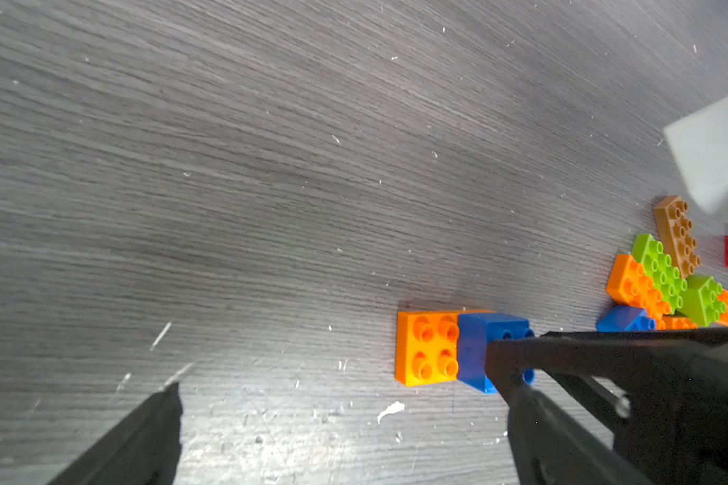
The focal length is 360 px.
Question: How far is it, along the gripper's heading, from the fingertips to the orange brick at x=427, y=331 in mm? Return JSON.
Answer: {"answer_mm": 71}

Question: How far is it, along the gripper's heading, from the fingertips to the small green brick at x=646, y=252 in mm? Return JSON.
Answer: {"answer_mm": 179}

Question: Is the orange brick at x=427, y=331 on the gripper's line, within 40mm? Return JSON.
Answer: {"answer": false}

Question: Relative to my gripper, is the small green brick at x=646, y=252 on the left or the right? Return JSON.
Answer: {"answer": "right"}

